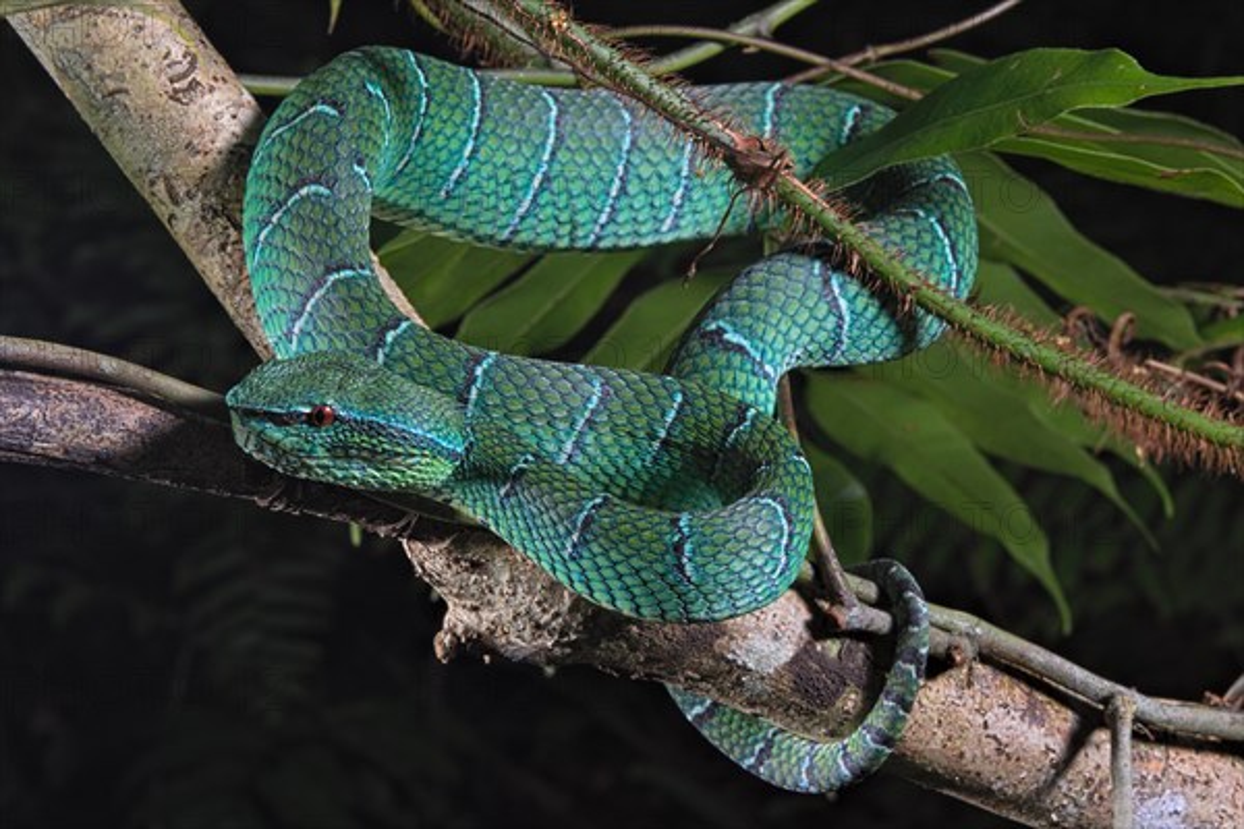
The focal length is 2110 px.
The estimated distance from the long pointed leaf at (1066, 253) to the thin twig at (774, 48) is 0.079 m.
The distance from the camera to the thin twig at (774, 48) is 0.423 m.
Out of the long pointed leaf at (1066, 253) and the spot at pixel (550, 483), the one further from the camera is the long pointed leaf at (1066, 253).
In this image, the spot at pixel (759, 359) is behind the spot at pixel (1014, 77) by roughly 0.055 m.
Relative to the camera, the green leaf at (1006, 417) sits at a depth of 0.457 m.
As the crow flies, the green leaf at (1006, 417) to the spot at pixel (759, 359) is 0.066 m.
